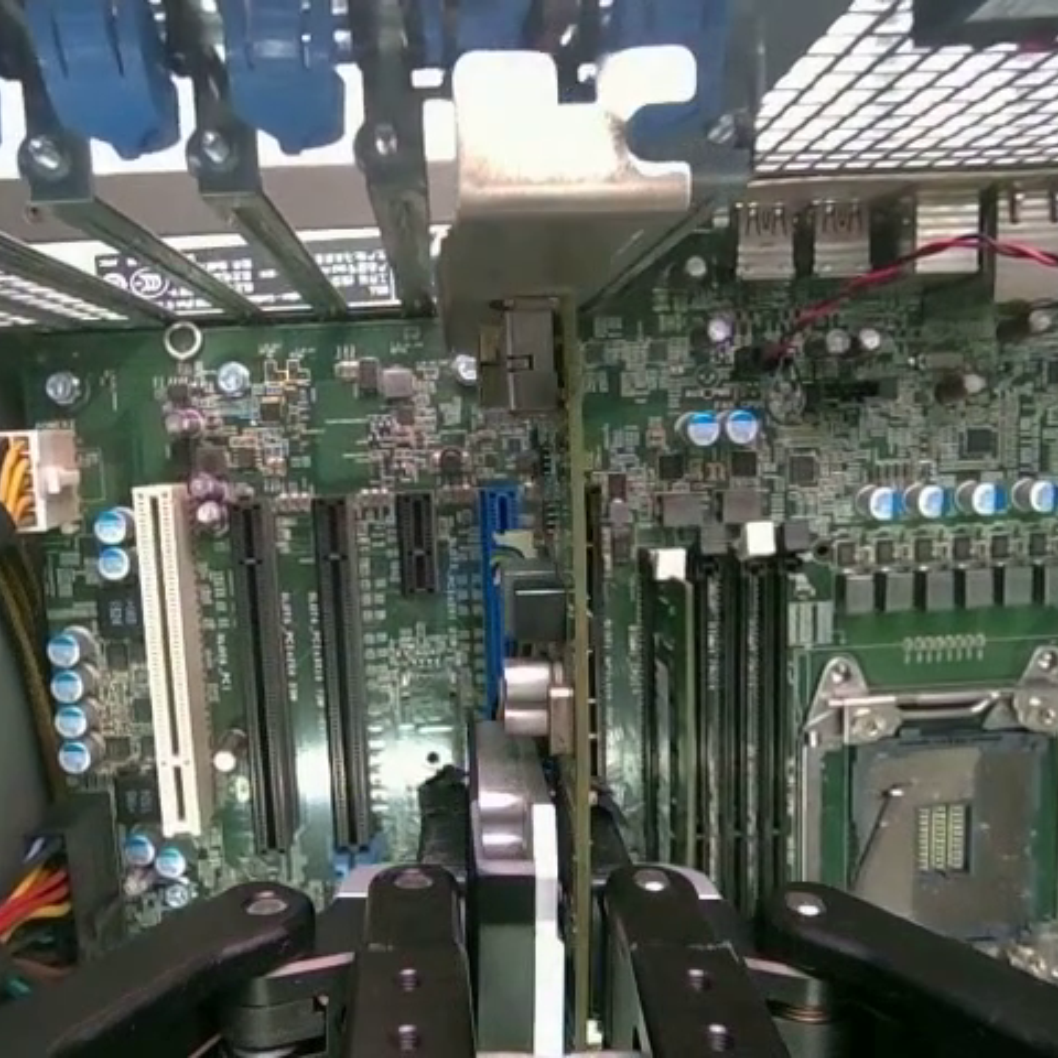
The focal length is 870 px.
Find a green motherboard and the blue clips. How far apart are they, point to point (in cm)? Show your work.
Green motherboard: pixel (406, 441), depth ≈ 21.6 cm
Blue clips: pixel (98, 76), depth ≈ 9.0 cm
Difference across the image ≈ 3.4 cm
Depth difference = 21.6 − 9.0 = 12.6 cm
Total distance = √(difference across the image² + depth difference²) = √(3.4² + 12.6²) = 13.1 cm
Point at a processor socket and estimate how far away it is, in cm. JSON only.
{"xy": [933, 805], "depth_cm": 22.9}
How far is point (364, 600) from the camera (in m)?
0.22
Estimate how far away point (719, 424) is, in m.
0.21
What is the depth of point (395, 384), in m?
0.21
